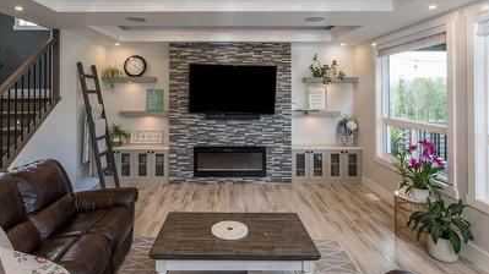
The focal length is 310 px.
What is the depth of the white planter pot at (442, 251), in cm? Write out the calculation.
Edges: (428, 253), (457, 254)
Actual size ≈ 27.4 cm
Apparent size = √((457 − 428)² + (254 − 253)²) = 29 px
Depth = focal length × actual size ÷ apparent size = 310 × 27.4 ÷ 29 = 292.9 cm
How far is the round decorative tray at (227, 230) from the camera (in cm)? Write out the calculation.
Edges: (210, 230), (248, 230)
Actual size ≈ 31.9 cm
Apparent size = 248 − 210 = 38 px
Depth = focal length × actual size ÷ apparent size = 310 × 31.9 ÷ 38 = 260.2 cm
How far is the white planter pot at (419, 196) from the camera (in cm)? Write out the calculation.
Edges: (410, 193), (429, 193)
Actual size ≈ 20.6 cm
Apparent size = 429 − 410 = 19 px
Depth = focal length × actual size ÷ apparent size = 310 × 20.6 ÷ 19 = 336.1 cm
